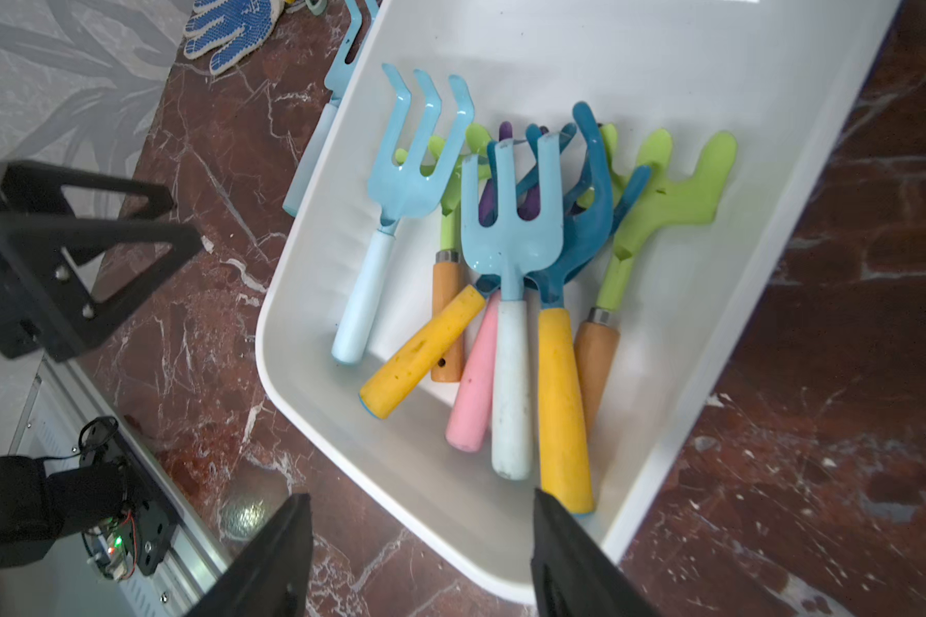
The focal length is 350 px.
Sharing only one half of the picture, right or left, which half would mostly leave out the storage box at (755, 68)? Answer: left
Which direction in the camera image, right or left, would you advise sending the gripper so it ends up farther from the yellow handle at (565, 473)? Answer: left
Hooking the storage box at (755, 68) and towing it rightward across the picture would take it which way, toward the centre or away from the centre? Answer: away from the centre
